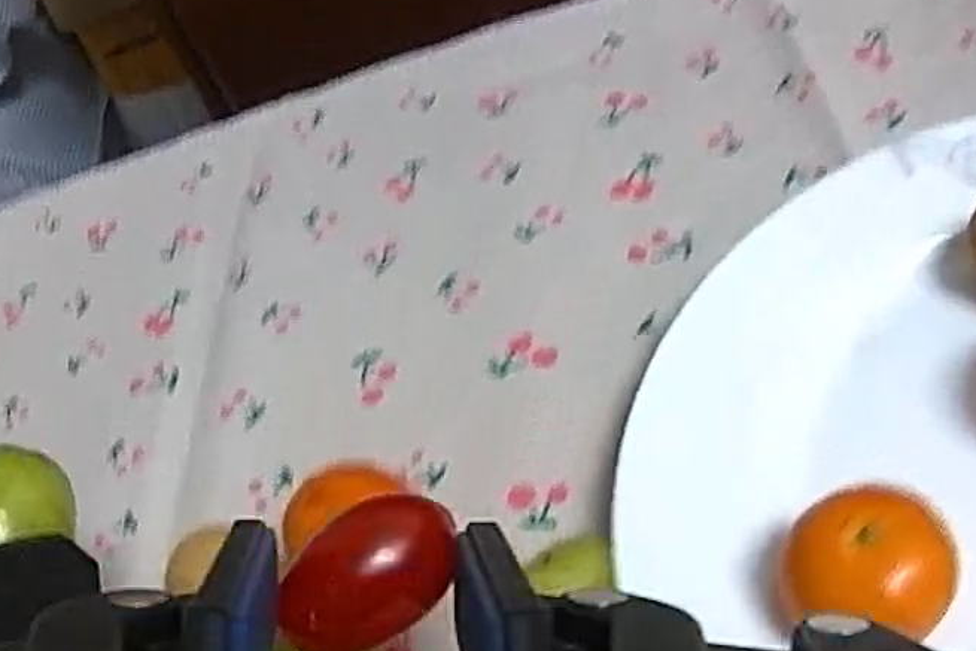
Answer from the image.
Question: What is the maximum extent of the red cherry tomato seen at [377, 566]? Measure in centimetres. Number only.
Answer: 2.7

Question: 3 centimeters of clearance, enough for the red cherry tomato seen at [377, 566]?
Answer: Yes.

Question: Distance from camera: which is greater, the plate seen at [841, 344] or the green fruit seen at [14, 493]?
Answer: plate

